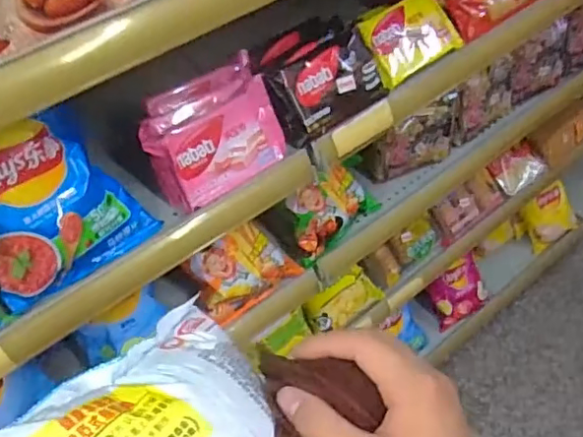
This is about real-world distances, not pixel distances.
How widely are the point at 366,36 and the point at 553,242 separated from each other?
1.030m

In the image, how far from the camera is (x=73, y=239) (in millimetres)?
542

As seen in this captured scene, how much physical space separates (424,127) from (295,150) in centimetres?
30.2

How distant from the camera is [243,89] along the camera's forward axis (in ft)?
2.029

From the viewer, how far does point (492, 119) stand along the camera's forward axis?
3.232 ft

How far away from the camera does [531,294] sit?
1587mm

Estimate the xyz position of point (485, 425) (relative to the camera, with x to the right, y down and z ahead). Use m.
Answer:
(0.485, 0.519, 1.444)

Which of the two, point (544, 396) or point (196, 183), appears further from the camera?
point (544, 396)

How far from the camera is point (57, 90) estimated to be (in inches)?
15.98

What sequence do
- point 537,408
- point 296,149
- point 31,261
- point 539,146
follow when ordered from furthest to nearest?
point 537,408 → point 539,146 → point 296,149 → point 31,261

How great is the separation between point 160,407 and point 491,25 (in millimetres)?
688

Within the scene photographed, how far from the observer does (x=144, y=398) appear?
0.266 meters

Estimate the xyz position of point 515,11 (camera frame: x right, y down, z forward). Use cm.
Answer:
(29.8, -27.6, 76.8)

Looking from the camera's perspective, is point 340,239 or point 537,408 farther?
point 537,408

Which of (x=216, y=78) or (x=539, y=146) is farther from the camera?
(x=539, y=146)

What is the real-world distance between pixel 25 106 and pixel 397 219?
633mm

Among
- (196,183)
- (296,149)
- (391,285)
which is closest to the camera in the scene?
(196,183)

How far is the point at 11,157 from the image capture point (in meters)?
0.491

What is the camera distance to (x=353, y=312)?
41.95 inches

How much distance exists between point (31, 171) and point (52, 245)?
0.071 m

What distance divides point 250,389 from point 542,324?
1443 mm

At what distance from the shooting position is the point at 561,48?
38.87 inches

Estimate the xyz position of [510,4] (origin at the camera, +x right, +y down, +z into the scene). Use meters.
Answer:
(0.290, -0.284, 0.764)
